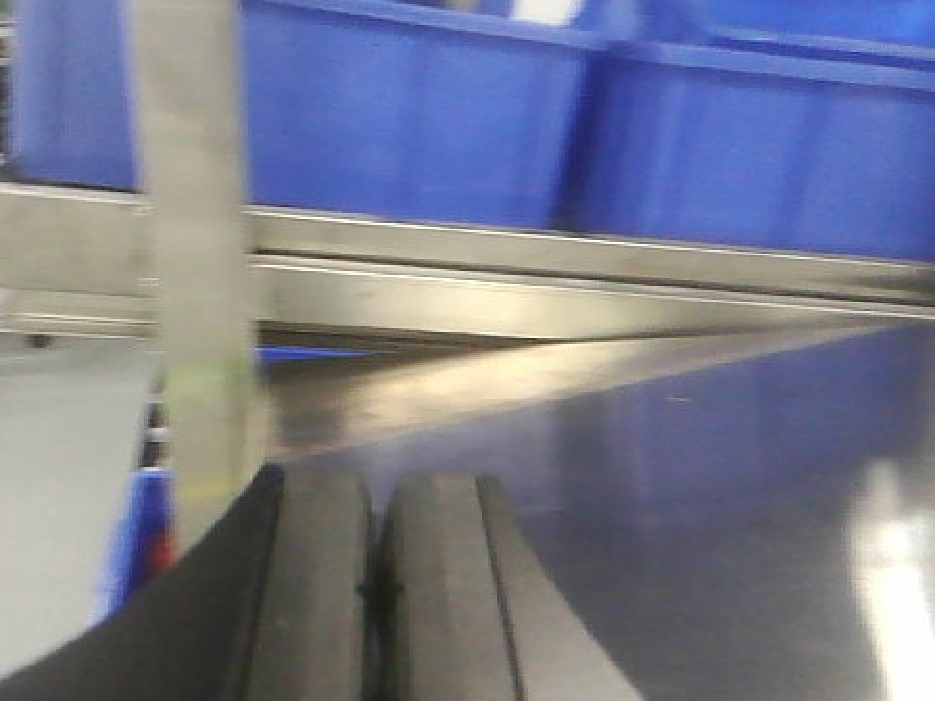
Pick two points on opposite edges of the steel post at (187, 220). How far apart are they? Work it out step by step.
Real span: about 5.6 cm
Opposite edges: (150, 223), (245, 217)
Apparent span = sqrt((245 - 150)^2 + (223 - 217)^2) = 95 px
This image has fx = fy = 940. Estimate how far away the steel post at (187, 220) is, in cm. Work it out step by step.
Distance from the camera = focal length * real span / apparent span = 940 * 5.6 / 95 = 55.4 cm
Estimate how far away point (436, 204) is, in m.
0.76
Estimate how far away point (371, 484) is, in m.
0.50
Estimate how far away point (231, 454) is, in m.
0.56
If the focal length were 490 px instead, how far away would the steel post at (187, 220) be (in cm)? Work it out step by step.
Distance from the camera = focal length * real span / apparent span = 490 * 5.6 / 95 = 28.9 cm
